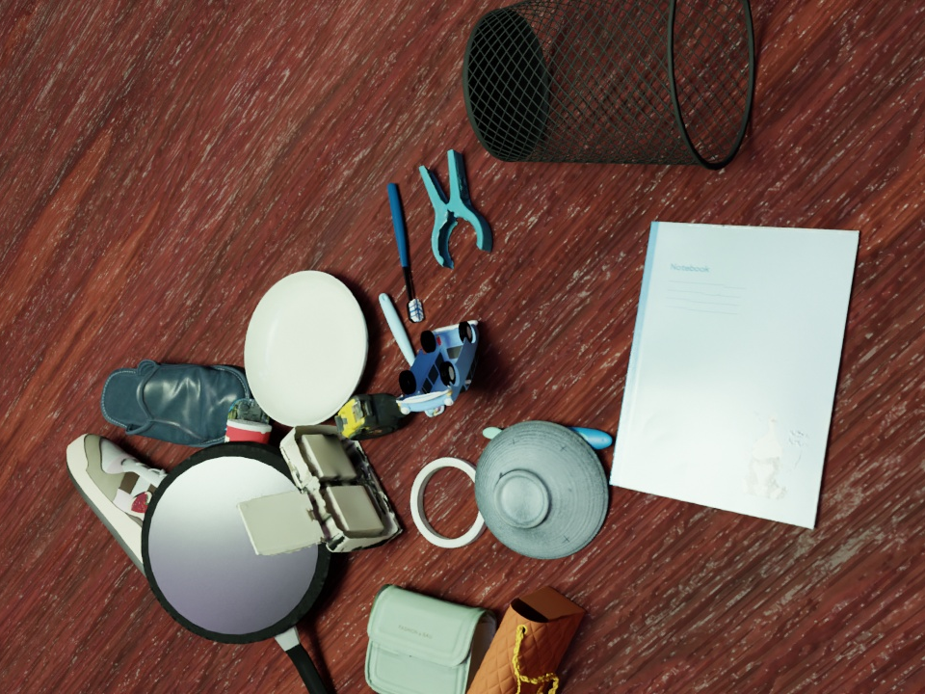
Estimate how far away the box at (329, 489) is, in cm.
92.4
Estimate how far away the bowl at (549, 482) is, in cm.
84.1
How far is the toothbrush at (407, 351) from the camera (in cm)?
97.2
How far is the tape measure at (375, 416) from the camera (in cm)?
95.8
